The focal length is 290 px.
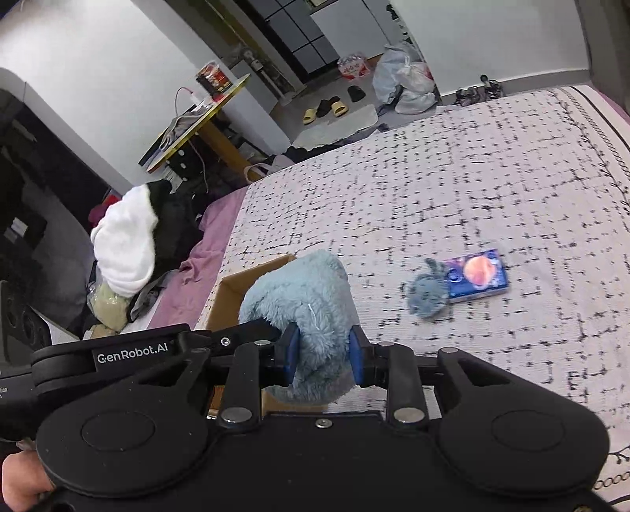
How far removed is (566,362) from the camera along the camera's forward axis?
0.197 metres

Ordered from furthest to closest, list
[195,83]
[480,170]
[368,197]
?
[195,83] > [368,197] > [480,170]

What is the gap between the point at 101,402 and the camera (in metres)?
0.048

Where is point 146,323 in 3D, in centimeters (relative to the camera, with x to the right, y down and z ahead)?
(-54.8, 19.8, 77.4)

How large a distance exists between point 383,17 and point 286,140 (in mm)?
1400

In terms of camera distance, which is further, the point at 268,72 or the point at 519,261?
the point at 268,72

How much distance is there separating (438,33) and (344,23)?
4.554 ft

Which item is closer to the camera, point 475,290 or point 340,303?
point 340,303

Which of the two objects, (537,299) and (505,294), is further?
(505,294)

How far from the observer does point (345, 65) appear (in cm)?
213.1

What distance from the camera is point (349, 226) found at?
49.0 centimetres

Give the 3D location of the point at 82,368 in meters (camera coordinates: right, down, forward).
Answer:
(-0.105, 0.047, 0.089)

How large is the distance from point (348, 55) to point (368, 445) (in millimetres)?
2761

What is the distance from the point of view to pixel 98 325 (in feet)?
2.889

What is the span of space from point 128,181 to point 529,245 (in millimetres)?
1884

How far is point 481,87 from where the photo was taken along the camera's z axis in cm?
109.6

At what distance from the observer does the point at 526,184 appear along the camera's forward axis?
33.0 centimetres

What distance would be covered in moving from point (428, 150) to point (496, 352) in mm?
380

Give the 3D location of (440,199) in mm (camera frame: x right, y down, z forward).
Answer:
(173, -90, 407)

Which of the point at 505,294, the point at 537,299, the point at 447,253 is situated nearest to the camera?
the point at 537,299

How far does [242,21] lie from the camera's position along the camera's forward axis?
234.0 centimetres

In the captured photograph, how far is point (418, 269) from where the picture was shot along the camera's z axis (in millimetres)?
366

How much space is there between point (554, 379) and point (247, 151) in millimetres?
1907
